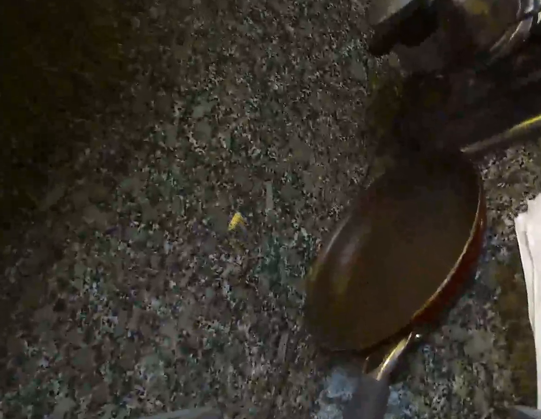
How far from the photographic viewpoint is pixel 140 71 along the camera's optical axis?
493mm

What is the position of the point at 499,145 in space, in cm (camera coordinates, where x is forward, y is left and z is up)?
(39.9, -20.9, 6.5)

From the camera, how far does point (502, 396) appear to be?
243mm

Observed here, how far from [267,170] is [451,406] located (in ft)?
1.117

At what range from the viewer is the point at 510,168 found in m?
0.371

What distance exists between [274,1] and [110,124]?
0.280m

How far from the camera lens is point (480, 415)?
0.248 m

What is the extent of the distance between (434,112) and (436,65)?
0.161ft

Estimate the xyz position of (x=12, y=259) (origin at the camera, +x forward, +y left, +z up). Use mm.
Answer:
(391, 218, -38)

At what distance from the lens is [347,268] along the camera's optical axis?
1.482 ft

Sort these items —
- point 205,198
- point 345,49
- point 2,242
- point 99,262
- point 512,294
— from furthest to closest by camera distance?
point 345,49
point 205,198
point 99,262
point 2,242
point 512,294

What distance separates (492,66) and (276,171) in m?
0.259

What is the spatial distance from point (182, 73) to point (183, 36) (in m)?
0.046

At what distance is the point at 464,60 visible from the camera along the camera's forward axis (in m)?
0.444

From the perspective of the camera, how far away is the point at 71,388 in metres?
0.382

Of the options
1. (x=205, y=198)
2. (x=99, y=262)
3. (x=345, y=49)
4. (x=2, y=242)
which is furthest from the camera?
(x=345, y=49)

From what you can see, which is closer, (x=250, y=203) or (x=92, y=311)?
(x=92, y=311)

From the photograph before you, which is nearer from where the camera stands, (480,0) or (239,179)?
(480,0)

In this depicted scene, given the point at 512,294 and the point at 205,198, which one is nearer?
the point at 512,294

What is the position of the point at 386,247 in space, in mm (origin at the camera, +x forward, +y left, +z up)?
(433, -111, -35)

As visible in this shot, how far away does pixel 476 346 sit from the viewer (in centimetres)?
28.4

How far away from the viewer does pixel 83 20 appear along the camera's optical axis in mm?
477

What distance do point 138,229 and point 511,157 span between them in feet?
1.147
